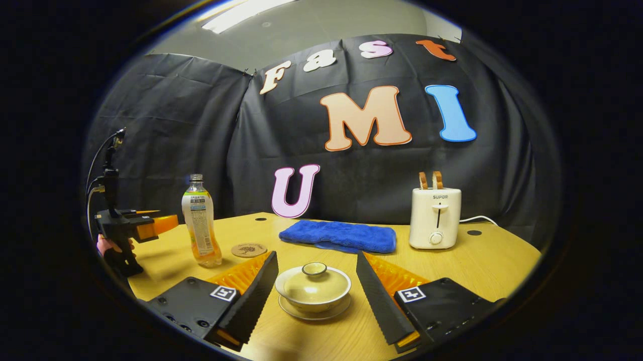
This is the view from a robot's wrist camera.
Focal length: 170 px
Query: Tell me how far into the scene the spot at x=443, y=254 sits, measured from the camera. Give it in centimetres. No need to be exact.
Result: about 28 centimetres
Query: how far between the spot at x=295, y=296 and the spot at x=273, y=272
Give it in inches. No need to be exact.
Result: about 2 inches
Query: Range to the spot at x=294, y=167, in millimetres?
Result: about 911 millimetres
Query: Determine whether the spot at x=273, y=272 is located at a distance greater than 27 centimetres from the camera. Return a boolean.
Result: false
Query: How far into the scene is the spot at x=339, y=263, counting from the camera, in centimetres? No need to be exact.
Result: about 33 centimetres
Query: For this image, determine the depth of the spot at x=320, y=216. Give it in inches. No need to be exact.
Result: about 33 inches
